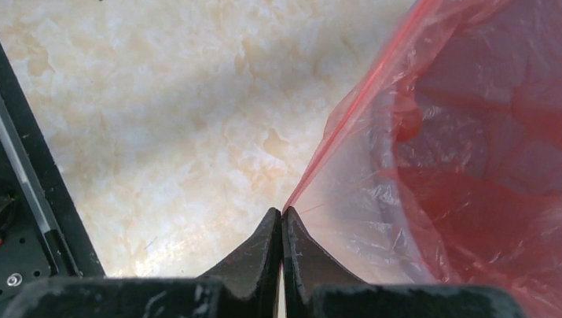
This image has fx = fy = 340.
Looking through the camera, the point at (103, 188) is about 0.405 m away.
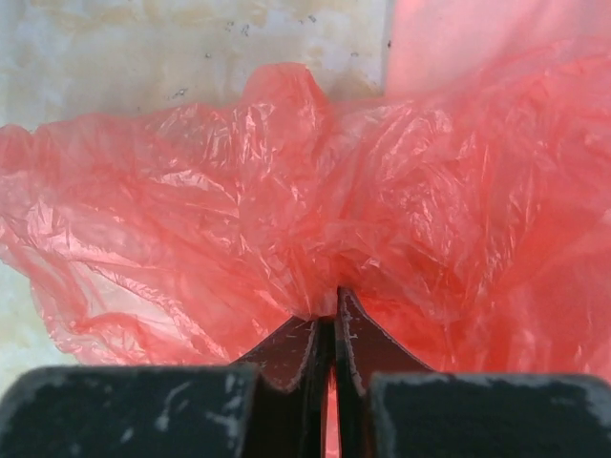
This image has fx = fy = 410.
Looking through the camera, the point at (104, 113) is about 0.194 m away.
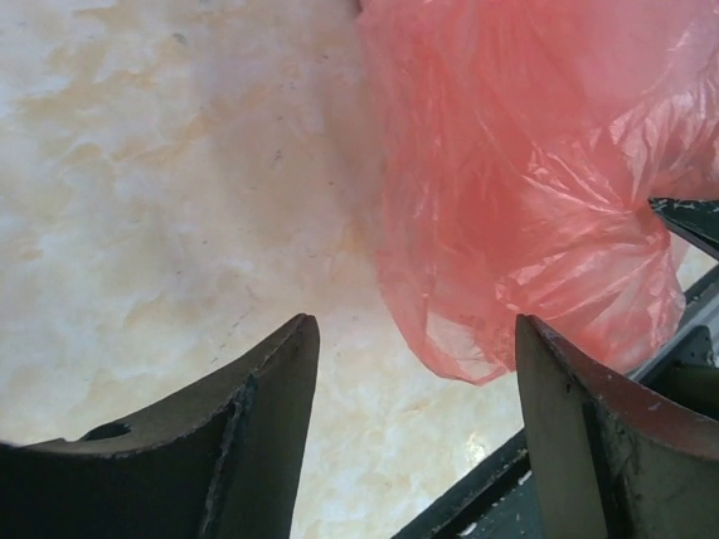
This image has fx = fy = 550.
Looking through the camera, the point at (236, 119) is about 0.271 m away.
